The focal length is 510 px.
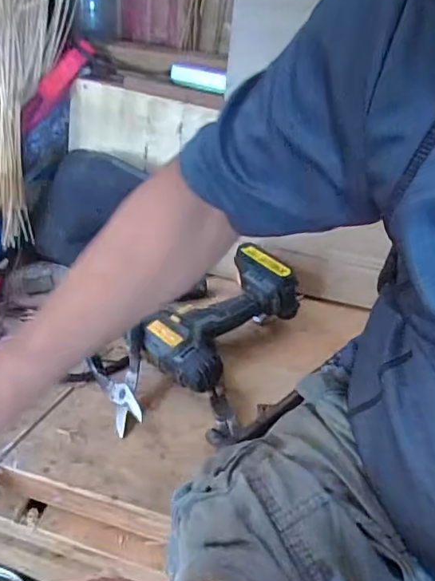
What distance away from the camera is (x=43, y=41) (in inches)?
28.43

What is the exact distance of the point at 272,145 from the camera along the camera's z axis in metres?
0.291

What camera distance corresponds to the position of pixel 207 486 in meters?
0.387

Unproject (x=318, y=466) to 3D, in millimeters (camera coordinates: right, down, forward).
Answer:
(72, 126, 367)

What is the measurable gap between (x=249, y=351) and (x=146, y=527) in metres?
0.246

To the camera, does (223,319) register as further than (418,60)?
Yes

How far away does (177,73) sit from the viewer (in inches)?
29.29

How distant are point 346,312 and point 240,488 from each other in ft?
1.447

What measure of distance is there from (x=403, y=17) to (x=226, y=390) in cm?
48.4

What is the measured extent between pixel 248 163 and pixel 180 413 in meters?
0.371

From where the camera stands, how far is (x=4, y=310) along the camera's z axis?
2.196 feet

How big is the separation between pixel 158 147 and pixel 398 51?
59.7 centimetres

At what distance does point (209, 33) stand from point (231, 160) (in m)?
0.624

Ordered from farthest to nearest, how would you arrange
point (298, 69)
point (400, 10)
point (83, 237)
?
point (83, 237), point (298, 69), point (400, 10)

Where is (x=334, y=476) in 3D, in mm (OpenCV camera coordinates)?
(82, 130, 358)

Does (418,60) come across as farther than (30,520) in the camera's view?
No

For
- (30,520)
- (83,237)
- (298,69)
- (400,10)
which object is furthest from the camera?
(83,237)

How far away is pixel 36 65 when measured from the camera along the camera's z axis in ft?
2.457

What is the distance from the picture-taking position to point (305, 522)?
325 mm

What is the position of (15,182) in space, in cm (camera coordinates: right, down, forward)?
(-30.0, -16.1, 75.8)

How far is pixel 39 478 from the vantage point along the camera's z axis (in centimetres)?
54.2

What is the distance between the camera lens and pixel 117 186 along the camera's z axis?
2.377 feet

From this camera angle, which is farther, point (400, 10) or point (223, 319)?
point (223, 319)
